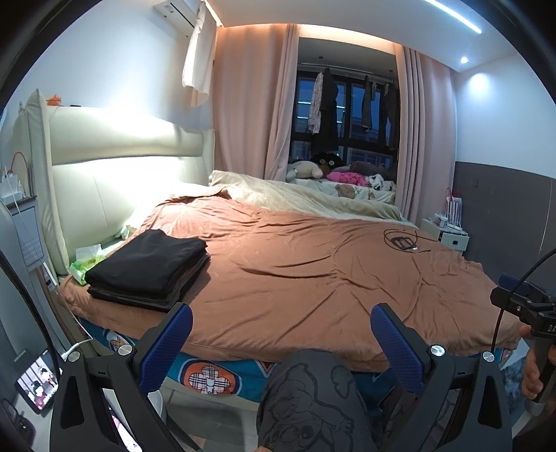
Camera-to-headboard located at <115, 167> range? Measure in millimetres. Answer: around 739 mm
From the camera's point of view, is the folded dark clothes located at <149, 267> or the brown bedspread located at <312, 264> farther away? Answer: the brown bedspread
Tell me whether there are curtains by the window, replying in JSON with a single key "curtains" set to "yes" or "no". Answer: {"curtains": "yes"}
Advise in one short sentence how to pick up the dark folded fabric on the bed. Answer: Support the stack from underneath and lift it slowly so it stays folded.
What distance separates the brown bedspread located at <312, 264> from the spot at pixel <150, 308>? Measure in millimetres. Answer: around 536 mm
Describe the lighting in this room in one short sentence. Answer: The room is brightly lit by artificial ceiling lights.
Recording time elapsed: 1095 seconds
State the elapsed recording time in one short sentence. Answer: The elapsed recording time is 1095 seconds.
